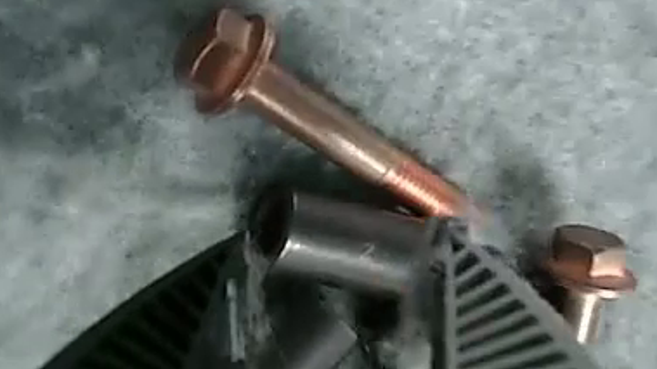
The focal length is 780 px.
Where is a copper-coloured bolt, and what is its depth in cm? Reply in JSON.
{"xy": [586, 264], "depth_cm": 15.9}
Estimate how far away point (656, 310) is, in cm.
19.2
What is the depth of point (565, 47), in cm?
17.5
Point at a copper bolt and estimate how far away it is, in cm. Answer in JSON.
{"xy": [224, 59], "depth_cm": 13.2}
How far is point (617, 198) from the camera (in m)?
0.184
